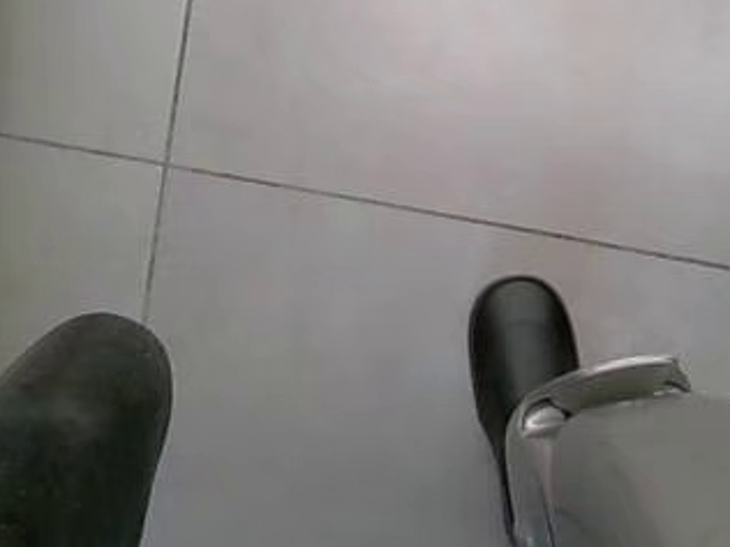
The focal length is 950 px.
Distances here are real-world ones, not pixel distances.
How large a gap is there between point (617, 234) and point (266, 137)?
0.235 metres

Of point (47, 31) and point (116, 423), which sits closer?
point (116, 423)

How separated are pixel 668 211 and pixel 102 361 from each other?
1.830 ft

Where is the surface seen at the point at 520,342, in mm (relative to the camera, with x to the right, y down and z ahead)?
(98, 44, 587)

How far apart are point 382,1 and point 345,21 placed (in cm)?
2.7

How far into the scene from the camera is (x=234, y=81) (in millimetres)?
620

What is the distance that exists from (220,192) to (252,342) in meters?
0.101

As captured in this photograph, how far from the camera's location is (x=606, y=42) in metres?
0.599

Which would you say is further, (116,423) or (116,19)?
(116,19)

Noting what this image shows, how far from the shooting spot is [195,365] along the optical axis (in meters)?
0.635

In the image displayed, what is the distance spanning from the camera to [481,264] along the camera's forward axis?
0.613 meters

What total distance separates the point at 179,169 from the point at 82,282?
10.1 cm

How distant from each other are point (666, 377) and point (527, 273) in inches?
12.41

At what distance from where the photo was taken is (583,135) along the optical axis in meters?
0.603

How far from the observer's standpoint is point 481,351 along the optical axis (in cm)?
60.2

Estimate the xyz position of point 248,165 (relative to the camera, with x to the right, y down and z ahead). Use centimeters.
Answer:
(-7.5, -7.0, 62.3)

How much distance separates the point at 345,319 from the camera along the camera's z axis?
62.3 cm

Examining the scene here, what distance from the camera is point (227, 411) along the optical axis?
0.634 m

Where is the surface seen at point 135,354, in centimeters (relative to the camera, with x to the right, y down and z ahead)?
(-2.3, 0.8, 9.7)

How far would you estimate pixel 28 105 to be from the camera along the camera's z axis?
24.94 inches
